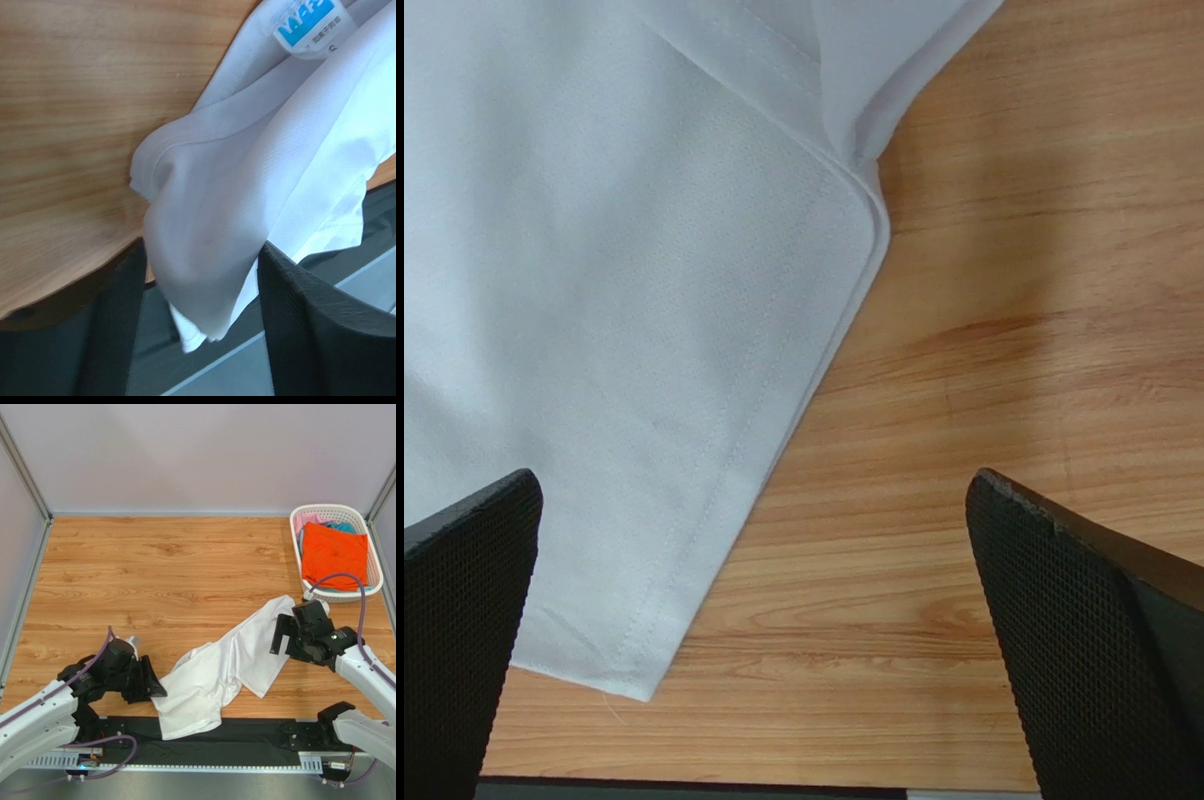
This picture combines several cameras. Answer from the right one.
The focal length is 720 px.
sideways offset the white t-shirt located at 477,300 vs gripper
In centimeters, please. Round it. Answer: 8 centimeters to the left
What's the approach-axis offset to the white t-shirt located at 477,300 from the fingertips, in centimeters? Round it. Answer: approximately 7 centimeters
